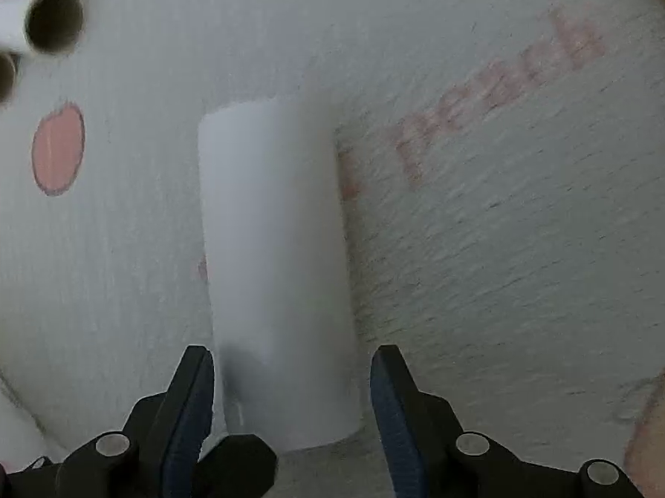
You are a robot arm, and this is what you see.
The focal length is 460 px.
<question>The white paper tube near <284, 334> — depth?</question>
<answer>about 4.7 in</answer>
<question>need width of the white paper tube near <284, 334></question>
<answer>about 1.6 in</answer>
